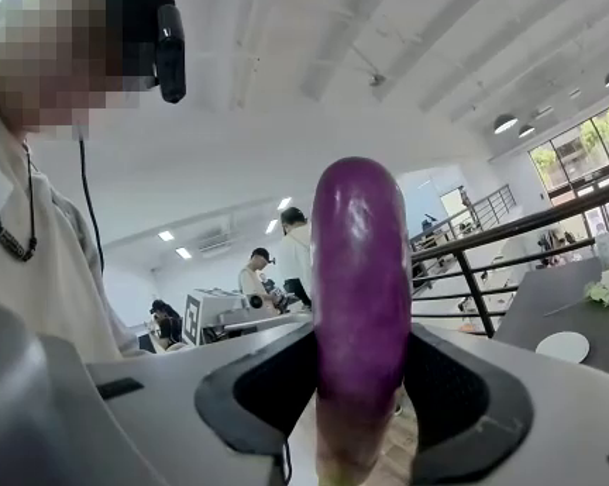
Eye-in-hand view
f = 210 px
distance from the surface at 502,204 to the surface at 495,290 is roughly 6.08 m
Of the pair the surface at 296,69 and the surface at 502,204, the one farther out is the surface at 502,204.
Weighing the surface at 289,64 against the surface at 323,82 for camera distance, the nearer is the surface at 289,64.
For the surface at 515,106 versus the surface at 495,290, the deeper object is the surface at 515,106.
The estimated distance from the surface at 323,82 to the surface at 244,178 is 1.73 m.
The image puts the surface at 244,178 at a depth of 2.38 m.
